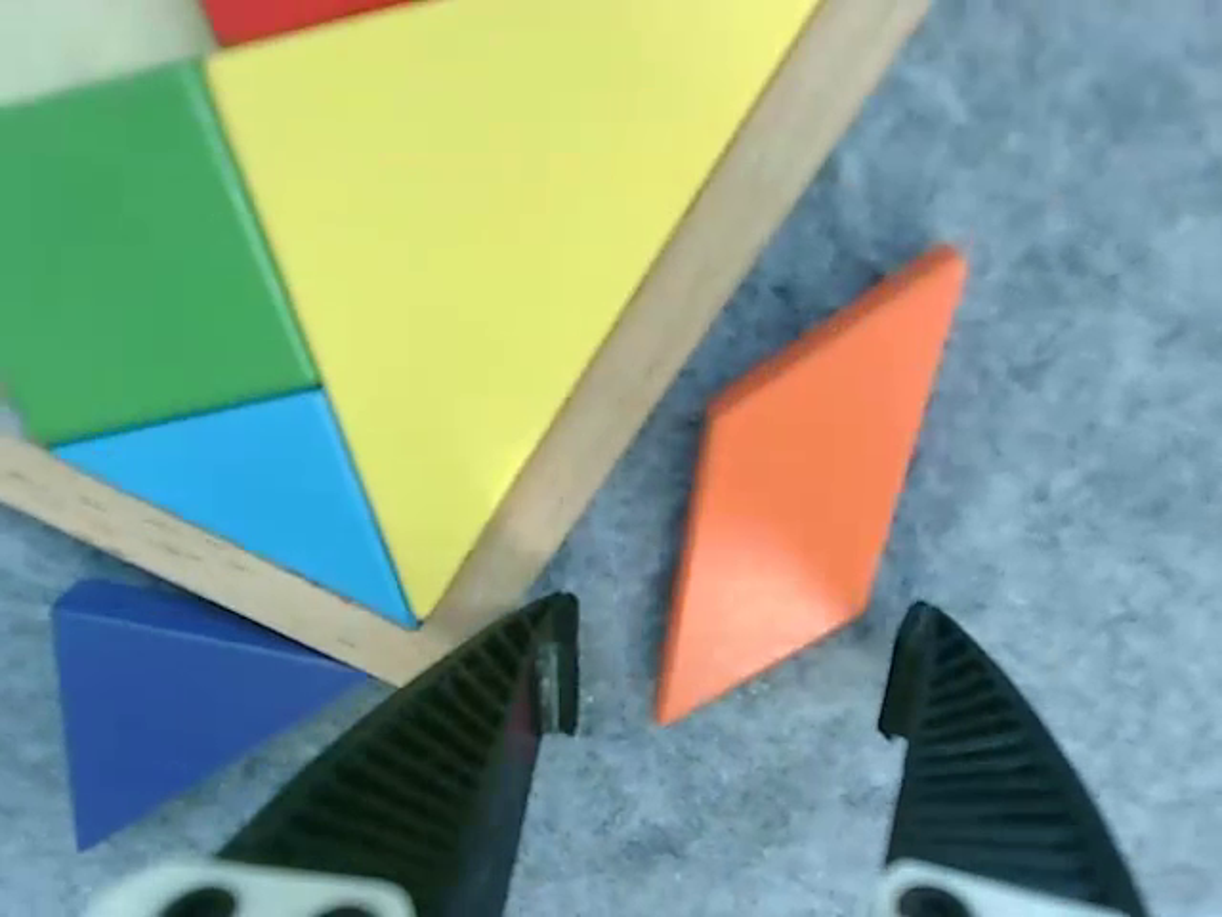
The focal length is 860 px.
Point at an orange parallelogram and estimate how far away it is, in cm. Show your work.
Location: (812, 480)
Edges: (699, 453), (893, 511)
Apparent size = sqrt((893 - 699)**2 + (511 - 453)**2) = 202 px
Physical size ~ 2.7 cm
Depth = focal length * physical size / apparent size = 860 * 2.7 / 202 = 11.5 cm
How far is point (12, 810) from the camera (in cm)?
14.6
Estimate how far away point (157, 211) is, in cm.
9.4
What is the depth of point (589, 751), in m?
0.138
